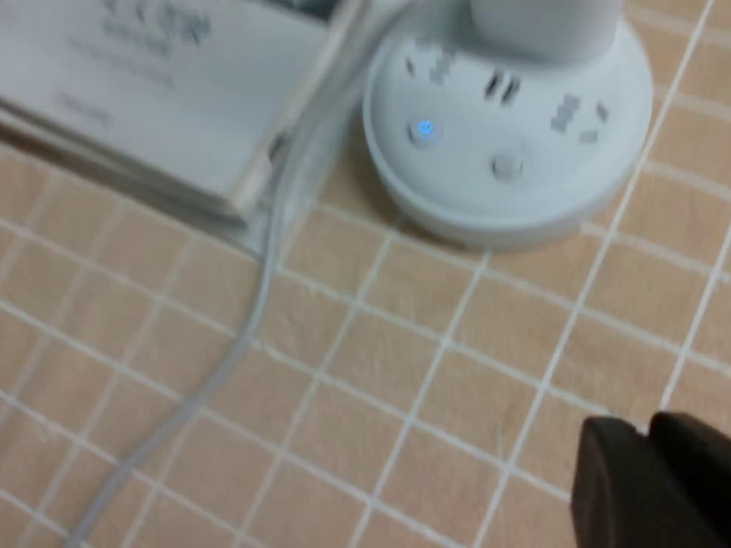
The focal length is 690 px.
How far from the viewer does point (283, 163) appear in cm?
35.7

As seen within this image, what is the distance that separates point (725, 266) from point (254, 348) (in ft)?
0.740

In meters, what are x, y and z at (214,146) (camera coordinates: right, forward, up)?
(-0.074, 0.341, 0.062)

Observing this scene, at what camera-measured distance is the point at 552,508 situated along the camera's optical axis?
11.59 inches

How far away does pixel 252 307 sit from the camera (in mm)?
352

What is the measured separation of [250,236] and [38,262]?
0.398ft

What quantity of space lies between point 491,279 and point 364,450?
10.1 centimetres

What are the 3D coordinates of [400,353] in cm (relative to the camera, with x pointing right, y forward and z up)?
(1.7, 32.9, -3.8)

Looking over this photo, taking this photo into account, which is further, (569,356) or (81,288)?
(81,288)

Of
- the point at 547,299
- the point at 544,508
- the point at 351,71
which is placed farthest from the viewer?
the point at 351,71

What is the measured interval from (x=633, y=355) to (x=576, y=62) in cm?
13.8

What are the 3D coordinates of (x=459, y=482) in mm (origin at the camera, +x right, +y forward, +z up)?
(42, 305, -93)

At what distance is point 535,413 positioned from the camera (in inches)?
12.13

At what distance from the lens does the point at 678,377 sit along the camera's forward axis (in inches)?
11.90

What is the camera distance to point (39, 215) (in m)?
0.394

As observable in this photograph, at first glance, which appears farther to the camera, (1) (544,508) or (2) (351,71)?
(2) (351,71)

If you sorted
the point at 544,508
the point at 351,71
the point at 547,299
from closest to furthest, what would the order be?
the point at 544,508, the point at 547,299, the point at 351,71

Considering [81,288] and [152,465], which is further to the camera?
[81,288]

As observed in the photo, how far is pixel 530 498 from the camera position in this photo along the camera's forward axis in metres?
0.297

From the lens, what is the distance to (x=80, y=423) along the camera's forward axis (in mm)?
349

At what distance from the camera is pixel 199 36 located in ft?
1.196

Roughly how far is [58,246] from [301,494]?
19.3 cm

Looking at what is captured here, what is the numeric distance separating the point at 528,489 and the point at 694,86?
0.214m
